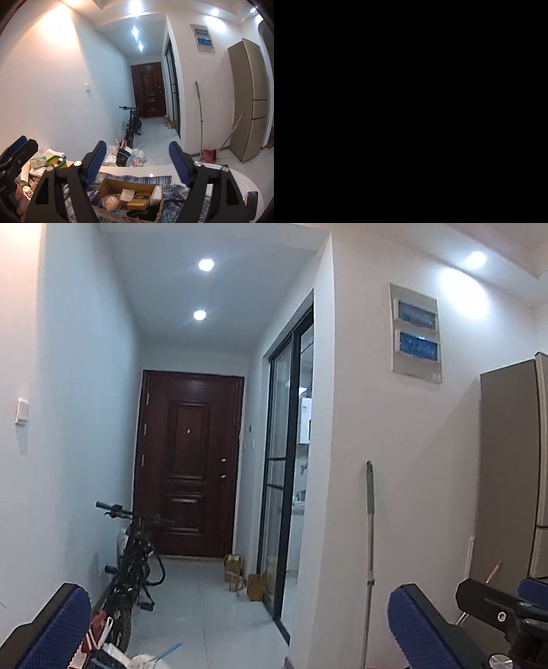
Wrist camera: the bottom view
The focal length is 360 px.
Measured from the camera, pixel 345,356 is 162.9 cm away.
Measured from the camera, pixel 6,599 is 89.6 cm away.
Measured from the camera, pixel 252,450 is 368.1 cm away.
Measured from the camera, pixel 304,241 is 177.9 cm away.
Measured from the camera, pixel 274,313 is 291.6 cm away.
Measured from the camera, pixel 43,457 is 130.5 cm away.
